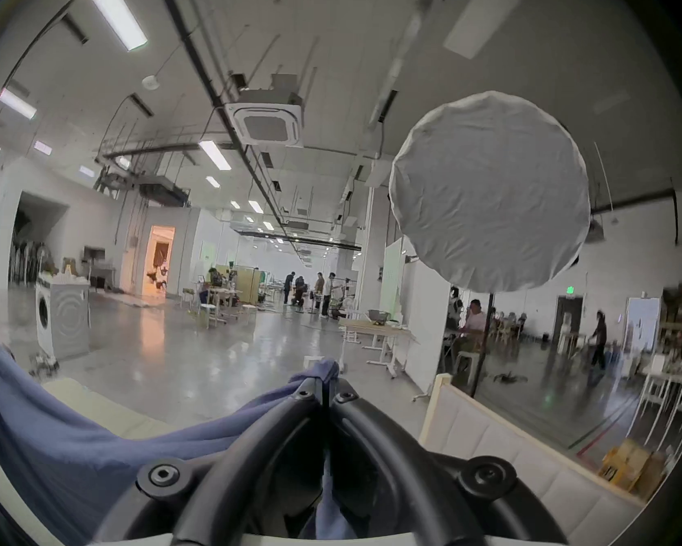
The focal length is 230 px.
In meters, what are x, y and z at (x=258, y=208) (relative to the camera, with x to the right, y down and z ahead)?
(-2.741, -2.192, 7.288)

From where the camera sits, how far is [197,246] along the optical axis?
20.431 feet

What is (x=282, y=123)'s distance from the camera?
8.828 ft

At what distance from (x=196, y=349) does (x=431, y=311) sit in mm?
3419

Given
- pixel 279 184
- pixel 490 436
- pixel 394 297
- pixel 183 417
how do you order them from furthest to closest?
1. pixel 279 184
2. pixel 394 297
3. pixel 183 417
4. pixel 490 436

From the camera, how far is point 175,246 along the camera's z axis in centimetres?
595.8

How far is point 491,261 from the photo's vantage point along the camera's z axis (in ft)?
2.752

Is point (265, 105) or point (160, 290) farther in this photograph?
point (160, 290)

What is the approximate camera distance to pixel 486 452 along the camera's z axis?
49.3cm

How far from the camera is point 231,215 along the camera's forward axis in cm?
733.4

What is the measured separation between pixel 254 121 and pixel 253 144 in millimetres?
581

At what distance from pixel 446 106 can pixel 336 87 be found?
4.681m

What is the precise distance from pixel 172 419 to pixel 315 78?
18.886 ft

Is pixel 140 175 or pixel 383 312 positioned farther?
pixel 140 175

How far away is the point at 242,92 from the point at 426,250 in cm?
317.9

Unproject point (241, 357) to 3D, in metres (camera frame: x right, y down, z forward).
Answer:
(-1.473, 1.257, 3.089)

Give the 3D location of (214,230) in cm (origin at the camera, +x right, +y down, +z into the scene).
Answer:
(-421.2, -147.1, 690.9)

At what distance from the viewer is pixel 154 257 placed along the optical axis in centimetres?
590.3

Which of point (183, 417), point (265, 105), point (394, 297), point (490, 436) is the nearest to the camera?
point (490, 436)

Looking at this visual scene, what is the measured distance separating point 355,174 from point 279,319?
4889 mm

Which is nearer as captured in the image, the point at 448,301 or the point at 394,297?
the point at 448,301

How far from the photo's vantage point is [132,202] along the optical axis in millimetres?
5130

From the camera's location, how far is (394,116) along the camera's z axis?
4.473 metres
